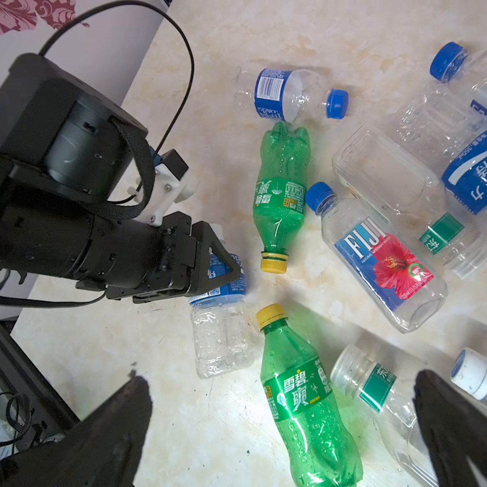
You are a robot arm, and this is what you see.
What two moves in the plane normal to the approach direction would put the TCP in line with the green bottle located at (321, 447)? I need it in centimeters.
right: 3.5 centimeters; down: 16.8 centimeters
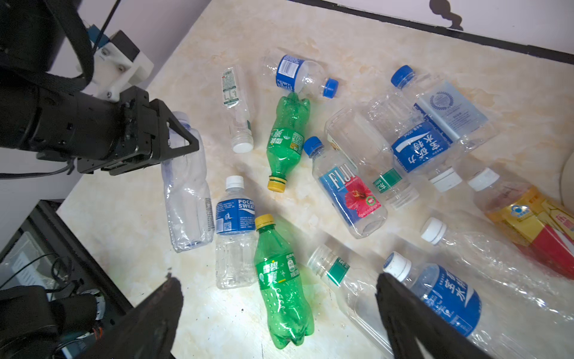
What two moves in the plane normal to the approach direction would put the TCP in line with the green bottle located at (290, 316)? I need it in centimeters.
right: 1.7 centimeters; down: 18.3 centimeters
